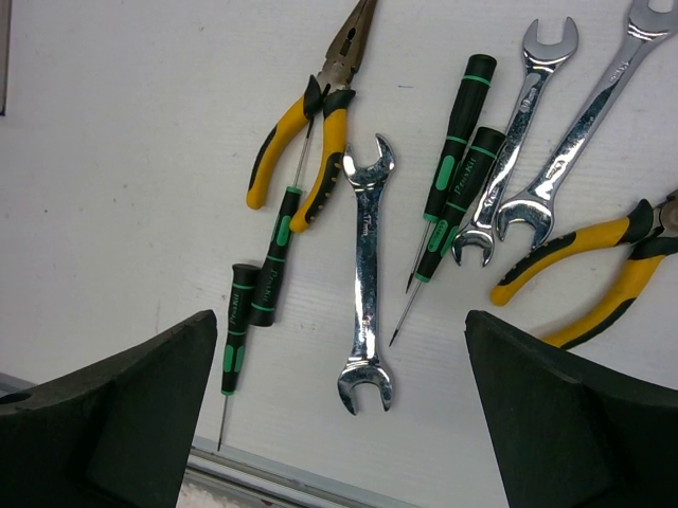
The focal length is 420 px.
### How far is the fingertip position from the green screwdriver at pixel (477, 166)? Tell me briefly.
That's about 14.0 cm.

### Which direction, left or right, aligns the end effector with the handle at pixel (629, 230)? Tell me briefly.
Right, that's it.

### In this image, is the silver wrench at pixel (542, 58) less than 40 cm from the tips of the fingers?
yes

